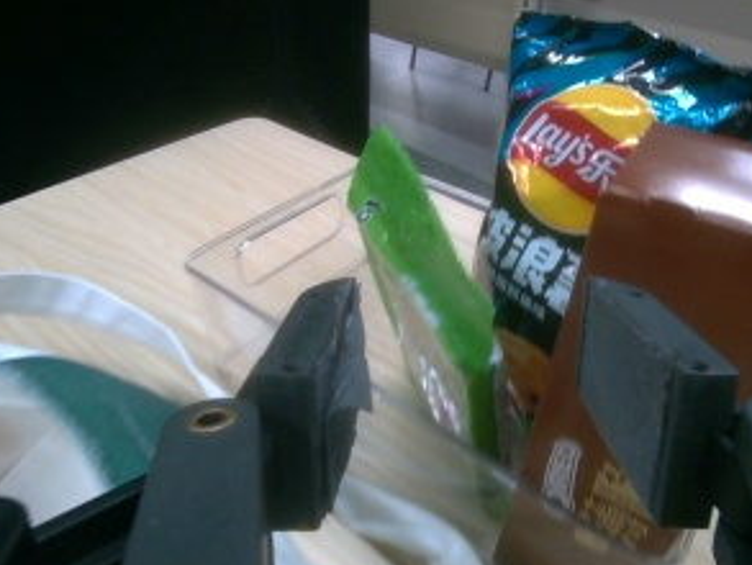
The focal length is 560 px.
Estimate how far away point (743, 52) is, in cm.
122.0
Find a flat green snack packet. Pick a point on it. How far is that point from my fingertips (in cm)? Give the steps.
Where the fingertips would meet: at (464, 316), depth ≈ 11.2 cm
Flat green snack packet: at (422, 288), depth ≈ 18.7 cm
Forward = object depth - fingertip depth = 18.7 - 11.2 = 7.5 cm
Right of the fingertips ≈ -0.8 cm
Down from the fingertips ≈ -0.5 cm
Total distance = √(forward² + right² + down²) = √(7.5² + (-0.8)² + (-0.5)²) = 7.6 cm
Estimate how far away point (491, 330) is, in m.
0.164
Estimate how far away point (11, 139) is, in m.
1.049
